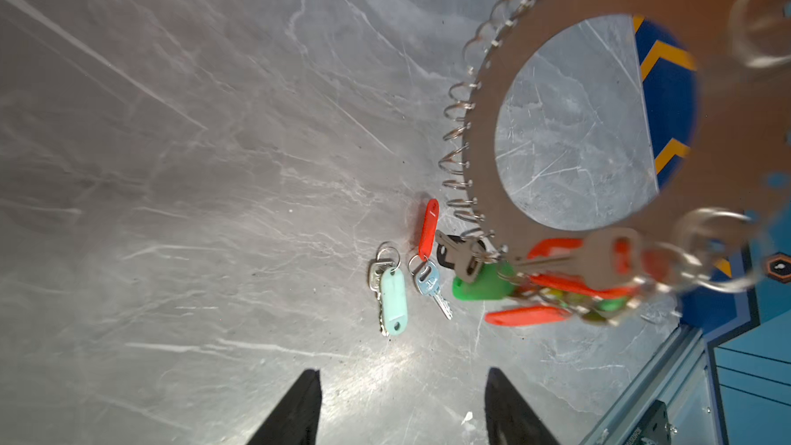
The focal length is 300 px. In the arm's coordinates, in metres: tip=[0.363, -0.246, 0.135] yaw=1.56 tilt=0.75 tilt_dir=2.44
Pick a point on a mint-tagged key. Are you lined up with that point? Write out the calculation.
Mint-tagged key: at (393, 299)
Spot straight below the gripper: (306, 312)
Gap right in the image ≈ 0.064 m
Gap up in the image ≈ 0.003 m
Image right, in the arm's axes = (cos(yaw), sin(yaw)) = (cos(1.56), sin(1.56)) = (0.011, 1.000)
Image up, in the arm's axes = (-sin(yaw), cos(yaw)) = (-1.000, 0.011)
Move = gap right × image right + gap up × image up = 0.064 × (0.011, 1.000) + 0.003 × (-1.000, 0.011) = (-0.002, 0.064) m
Target = tip + move = (0.363, -0.246) + (-0.002, 0.064) = (0.361, -0.182) m
Length of the move = √((-0.002)² + 0.064²) = 0.064 m
Lined up (within 0.02 m)? 0.064 ≥ 0.02, so no
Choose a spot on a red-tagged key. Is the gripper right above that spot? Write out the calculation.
Red-tagged key: at (428, 277)
Spot straight below the gripper: (306, 312)
Gap right in the image ≈ 0.099 m
Gap up in the image ≈ 0.016 m
Image right, in the arm's axes = (cos(yaw), sin(yaw)) = (cos(1.56), sin(1.56)) = (0.011, 1.000)
Image up, in the arm's axes = (-sin(yaw), cos(yaw)) = (-1.000, 0.011)
Move = gap right × image right + gap up × image up = 0.099 × (0.011, 1.000) + 0.016 × (-1.000, 0.011) = (-0.015, 0.099) m
Target = tip + move = (0.363, -0.246) + (-0.015, 0.099) = (0.348, -0.147) m
Length of the move = √((-0.015)² + 0.099²) = 0.100 m
Lined up (within 0.02 m)? 0.100 ≥ 0.02, so no
